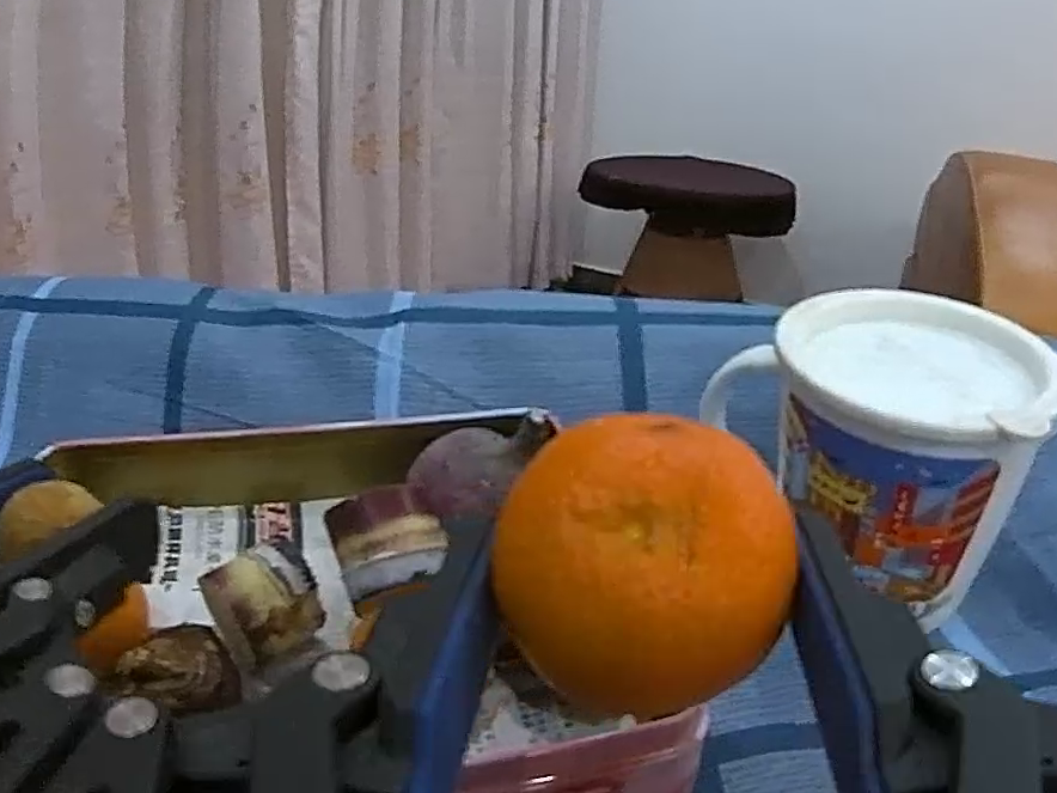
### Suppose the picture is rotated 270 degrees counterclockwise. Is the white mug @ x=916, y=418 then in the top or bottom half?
bottom

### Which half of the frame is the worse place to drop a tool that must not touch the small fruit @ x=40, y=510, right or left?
left

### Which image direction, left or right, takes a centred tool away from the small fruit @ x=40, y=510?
right

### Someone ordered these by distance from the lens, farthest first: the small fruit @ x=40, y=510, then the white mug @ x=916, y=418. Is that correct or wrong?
wrong

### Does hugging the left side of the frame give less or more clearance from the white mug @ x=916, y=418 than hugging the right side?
more

